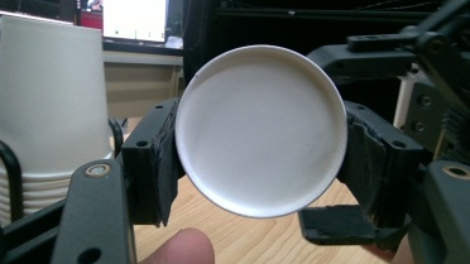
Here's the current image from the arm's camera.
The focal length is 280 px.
Prompt: How wide should I open the fingers to get around the white paper cup at (260, 132)?
1) 12.0 cm
2) 5.8 cm
Response: 2

Prompt: Tell me the distance from the viewpoint to the white paper cup at (260, 132).
1) 5.2 cm
2) 9.7 cm
Response: 2

